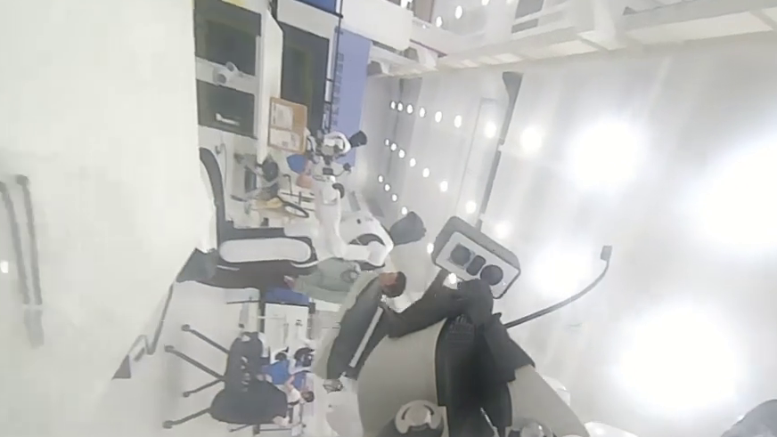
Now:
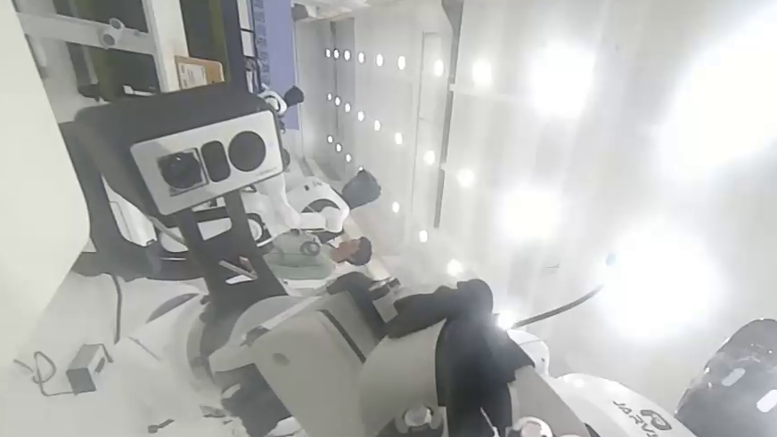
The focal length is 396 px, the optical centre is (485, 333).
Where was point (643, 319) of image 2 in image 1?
[661, 389]
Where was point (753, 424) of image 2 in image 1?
out of view
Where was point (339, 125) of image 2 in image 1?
[391, 167]
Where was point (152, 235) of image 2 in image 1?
[214, 244]
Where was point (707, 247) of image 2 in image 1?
[732, 327]
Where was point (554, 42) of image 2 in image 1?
[602, 121]
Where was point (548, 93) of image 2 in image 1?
[591, 164]
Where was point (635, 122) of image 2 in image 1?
[671, 200]
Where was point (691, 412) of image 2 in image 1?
out of view
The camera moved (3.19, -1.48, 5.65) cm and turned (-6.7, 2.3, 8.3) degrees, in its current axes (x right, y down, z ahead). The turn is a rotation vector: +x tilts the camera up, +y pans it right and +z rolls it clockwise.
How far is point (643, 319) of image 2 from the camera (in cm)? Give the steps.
Same point in image 1: (661, 389)
Lens distortion: small
Without the rotation = (661, 389) rotated by (6.7, -2.3, -8.3) degrees = (644, 318)
Parallax in x = 644 - 643 = 1 px, too small to triangulate
Estimated depth ≈ 426.4 cm
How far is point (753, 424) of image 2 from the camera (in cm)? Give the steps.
Same point in image 1: out of view, so can't triangulate
Estimated depth ≈ 50.3 cm
